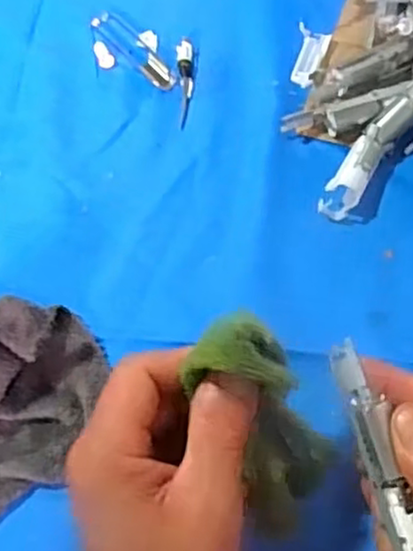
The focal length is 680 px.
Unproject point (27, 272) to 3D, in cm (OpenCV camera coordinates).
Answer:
(-10.8, -0.2, 42.5)

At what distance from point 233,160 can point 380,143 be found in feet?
0.316

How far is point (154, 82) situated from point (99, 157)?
0.073m

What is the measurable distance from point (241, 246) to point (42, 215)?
0.422 ft

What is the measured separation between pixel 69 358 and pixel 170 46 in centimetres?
24.4

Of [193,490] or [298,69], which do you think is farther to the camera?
[298,69]

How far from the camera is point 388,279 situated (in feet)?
1.296

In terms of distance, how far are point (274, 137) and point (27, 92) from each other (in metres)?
0.178

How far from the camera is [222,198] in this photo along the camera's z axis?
0.437 meters

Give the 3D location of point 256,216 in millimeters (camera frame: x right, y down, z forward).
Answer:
(32, -38, 428)

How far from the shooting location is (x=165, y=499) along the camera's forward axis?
0.889ft

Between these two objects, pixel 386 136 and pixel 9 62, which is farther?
pixel 9 62

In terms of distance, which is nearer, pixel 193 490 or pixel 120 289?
pixel 193 490

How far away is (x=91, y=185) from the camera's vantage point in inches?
17.70

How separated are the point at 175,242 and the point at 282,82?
0.145 metres

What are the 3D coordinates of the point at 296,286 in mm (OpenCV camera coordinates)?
(54, 6, 399)

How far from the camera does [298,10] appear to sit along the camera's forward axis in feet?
1.656

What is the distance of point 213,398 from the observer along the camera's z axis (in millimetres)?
286

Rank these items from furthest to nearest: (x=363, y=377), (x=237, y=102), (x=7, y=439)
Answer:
(x=237, y=102)
(x=7, y=439)
(x=363, y=377)

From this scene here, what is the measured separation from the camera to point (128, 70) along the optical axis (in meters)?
0.494

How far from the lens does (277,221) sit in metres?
0.424

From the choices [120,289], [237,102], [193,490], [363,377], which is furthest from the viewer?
[237,102]

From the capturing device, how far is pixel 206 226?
0.429m
